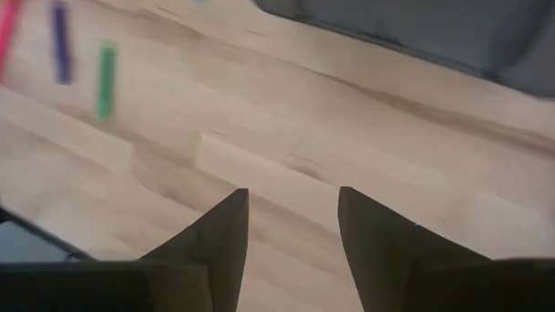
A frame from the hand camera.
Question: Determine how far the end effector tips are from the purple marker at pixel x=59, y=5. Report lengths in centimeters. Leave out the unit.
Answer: 36.0

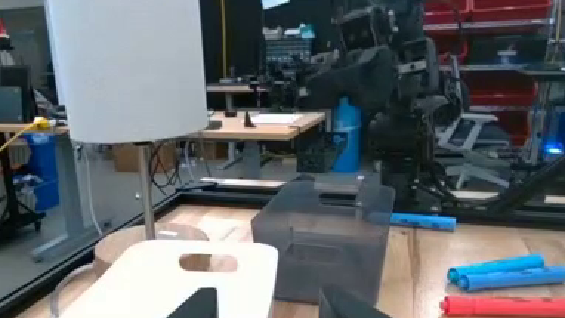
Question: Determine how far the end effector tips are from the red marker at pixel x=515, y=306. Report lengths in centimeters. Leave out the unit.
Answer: 43.6

